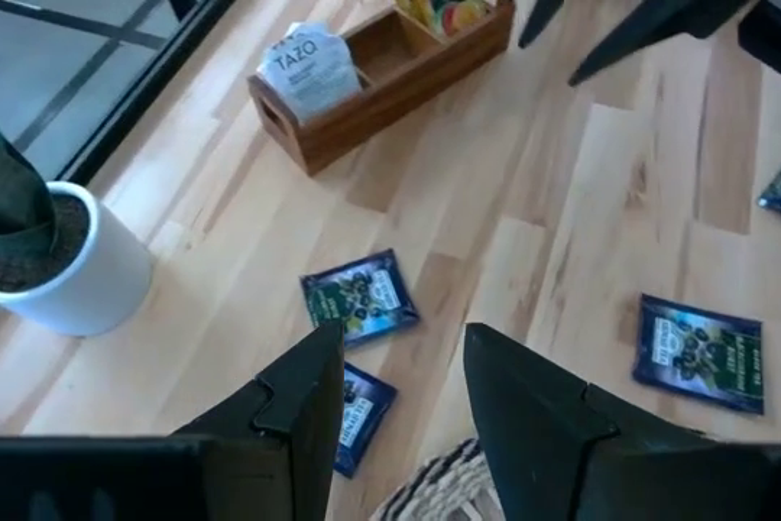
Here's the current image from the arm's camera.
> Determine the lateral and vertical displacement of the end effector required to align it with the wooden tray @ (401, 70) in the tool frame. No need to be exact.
2 centimeters right, 8 centimeters up
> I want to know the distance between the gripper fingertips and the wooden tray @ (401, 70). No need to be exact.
35 centimeters
